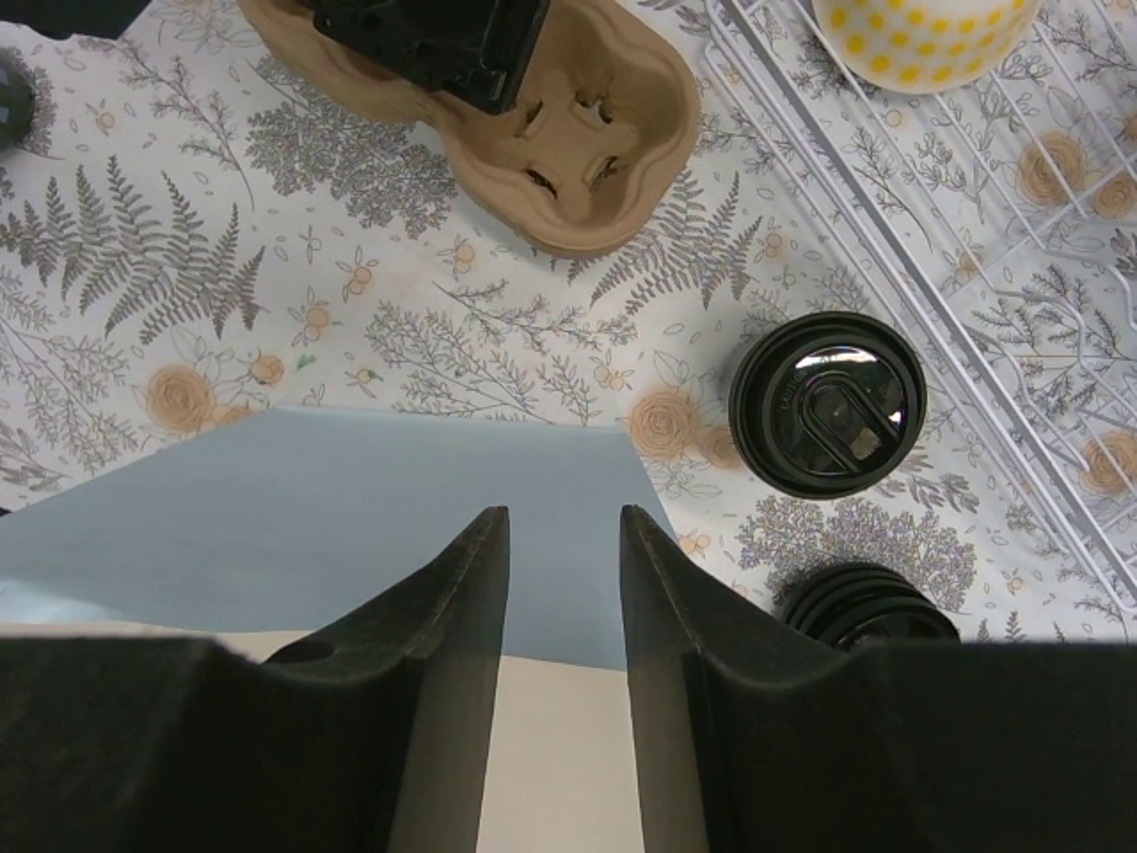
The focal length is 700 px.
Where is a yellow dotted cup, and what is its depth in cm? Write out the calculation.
Pixel: (910, 45)
Edge pixels: (834, 47), (1013, 47)
Apparent size = 1013 - 834 = 179 px
Physical size ≈ 8.7 cm
Distance from the camera = focal length · physical size / apparent size = 700 · 8.7 / 179 = 34.0 cm
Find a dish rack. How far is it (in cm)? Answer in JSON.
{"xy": [1017, 302], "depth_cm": 41.0}
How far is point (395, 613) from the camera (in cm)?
8.8
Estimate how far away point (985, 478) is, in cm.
43.0
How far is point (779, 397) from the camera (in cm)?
31.2
